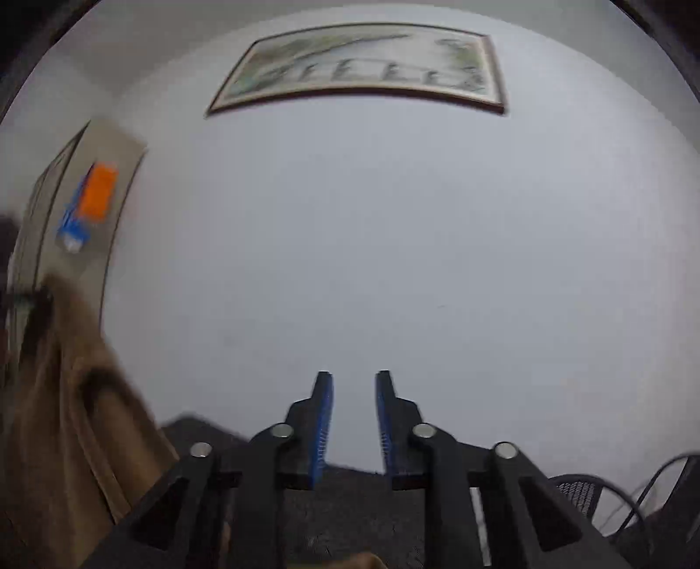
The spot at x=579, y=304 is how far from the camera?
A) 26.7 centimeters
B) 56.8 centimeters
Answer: B
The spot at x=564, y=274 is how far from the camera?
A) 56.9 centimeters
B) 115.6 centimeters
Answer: A
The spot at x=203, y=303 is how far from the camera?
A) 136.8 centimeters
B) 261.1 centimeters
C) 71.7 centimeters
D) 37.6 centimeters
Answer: C
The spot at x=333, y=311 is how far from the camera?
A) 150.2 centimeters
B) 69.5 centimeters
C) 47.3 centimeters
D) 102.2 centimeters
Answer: B
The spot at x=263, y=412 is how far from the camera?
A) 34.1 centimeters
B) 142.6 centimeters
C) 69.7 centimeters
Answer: C
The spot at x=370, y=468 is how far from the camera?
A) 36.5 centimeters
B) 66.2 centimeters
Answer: B
